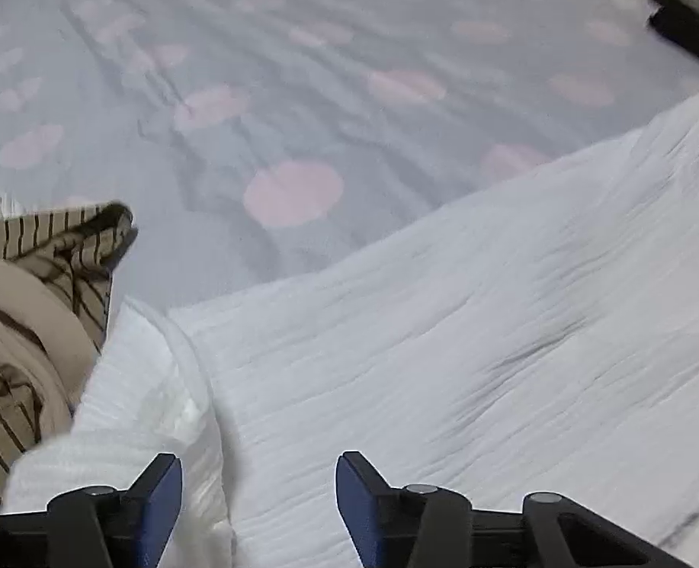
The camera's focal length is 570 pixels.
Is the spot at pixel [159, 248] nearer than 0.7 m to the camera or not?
Yep.
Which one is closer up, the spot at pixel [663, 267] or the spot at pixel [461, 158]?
The spot at pixel [663, 267].
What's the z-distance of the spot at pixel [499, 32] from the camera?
0.598 m.
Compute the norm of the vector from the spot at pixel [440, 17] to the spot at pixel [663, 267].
0.416 m.
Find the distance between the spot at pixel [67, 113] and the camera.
0.504 m.
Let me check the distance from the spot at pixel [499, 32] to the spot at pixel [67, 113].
0.476 m.
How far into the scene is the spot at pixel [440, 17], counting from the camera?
0.623 m.
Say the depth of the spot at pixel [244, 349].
0.312 m.
